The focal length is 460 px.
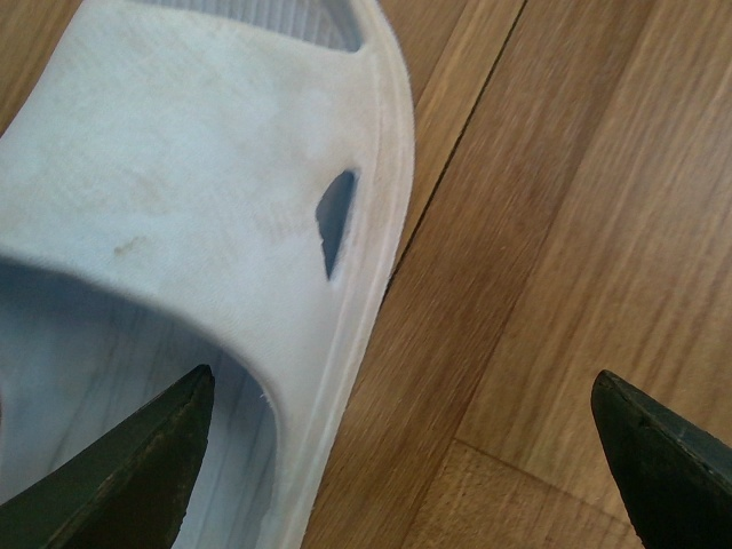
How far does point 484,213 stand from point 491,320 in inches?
1.22

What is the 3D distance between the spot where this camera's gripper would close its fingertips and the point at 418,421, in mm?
32

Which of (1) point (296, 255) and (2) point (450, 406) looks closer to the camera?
(1) point (296, 255)

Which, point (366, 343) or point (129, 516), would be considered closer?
point (129, 516)

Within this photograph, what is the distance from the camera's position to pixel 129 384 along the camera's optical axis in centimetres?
12.7

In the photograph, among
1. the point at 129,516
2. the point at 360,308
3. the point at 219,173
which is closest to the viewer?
the point at 129,516

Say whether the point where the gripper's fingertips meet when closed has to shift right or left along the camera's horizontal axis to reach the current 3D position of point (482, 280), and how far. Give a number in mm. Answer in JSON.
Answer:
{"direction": "right", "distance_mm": 25}

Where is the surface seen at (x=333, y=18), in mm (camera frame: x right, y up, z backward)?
(-9, 75, -131)

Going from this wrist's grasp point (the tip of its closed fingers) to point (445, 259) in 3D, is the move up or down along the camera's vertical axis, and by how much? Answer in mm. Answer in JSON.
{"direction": "up", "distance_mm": 29}

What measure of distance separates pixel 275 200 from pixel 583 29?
4.34 inches

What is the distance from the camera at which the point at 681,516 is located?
7.5cm

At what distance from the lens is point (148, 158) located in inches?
3.52

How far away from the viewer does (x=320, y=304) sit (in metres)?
0.105

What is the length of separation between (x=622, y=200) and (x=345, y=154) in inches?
3.16

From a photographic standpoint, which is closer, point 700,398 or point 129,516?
point 129,516

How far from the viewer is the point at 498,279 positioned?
0.129 m

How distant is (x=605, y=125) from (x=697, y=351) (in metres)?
0.068

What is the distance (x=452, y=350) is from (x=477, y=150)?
0.059m

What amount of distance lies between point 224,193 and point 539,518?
0.115m

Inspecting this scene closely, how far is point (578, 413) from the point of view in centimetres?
12.3

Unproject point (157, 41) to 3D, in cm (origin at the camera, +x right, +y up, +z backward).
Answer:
(-4.5, 5.2, -9.8)

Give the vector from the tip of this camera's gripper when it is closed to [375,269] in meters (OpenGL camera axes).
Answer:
(-0.005, 0.025, -0.021)

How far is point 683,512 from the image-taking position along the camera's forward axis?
2.95 inches

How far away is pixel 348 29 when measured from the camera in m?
0.128

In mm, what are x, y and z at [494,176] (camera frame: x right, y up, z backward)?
(38, 30, -133)

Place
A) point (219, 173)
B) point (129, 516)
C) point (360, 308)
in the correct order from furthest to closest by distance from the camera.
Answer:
point (360, 308)
point (219, 173)
point (129, 516)

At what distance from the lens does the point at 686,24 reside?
0.133 meters
